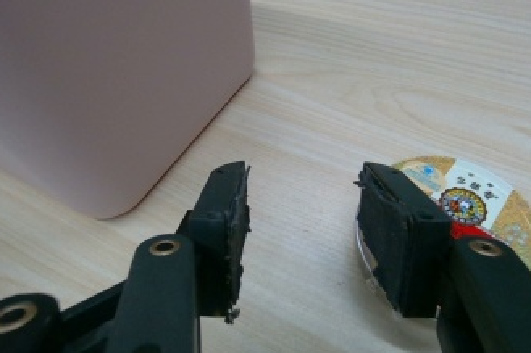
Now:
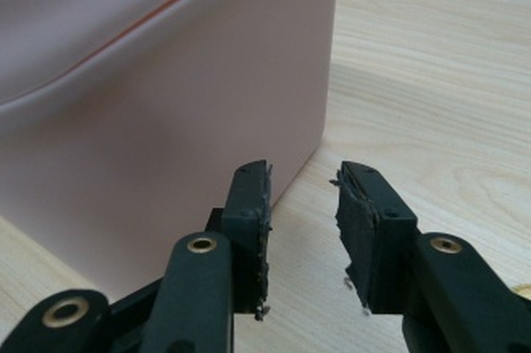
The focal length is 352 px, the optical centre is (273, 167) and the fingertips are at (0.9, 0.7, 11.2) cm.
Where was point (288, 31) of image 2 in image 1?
out of view
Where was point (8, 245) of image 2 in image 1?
out of view
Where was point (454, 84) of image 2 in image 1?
[378, 21]
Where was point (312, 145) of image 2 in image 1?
[243, 76]
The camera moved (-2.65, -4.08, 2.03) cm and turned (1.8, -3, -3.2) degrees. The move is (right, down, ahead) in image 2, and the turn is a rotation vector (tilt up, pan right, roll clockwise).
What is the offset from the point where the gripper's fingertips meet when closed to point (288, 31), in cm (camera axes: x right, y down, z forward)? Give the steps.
Same point in image 1: out of view, so can't triangulate
Depth ~ 12.5 cm
Right of the camera = (x - centre x) * depth / focal length = (288 - 273) * 12.5 / 352 = 0.5 cm
Down from the camera = (y - centre y) * depth / focal length = (31 - 167) * 12.5 / 352 = -4.8 cm
Offset = (right, down, depth) - fingertips = (0.5, -4.8, 12.5) - (0.9, 0.7, 11.2) = (-0.4, -5.5, 1.3) cm
Would the fingertips close on that exact spot? no
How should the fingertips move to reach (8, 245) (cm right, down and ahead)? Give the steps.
Same point in image 1: out of view, so can't triangulate
Depth ~ 18.6 cm
Right of the camera ~ -14.2 cm
Down from the camera ~ 4.2 cm
Offset = (right, down, depth) - fingertips = (-14.2, 4.2, 18.6) - (0.9, 0.7, 11.2) = (-15.1, 3.5, 7.4) cm
Would the fingertips close on that exact spot? no
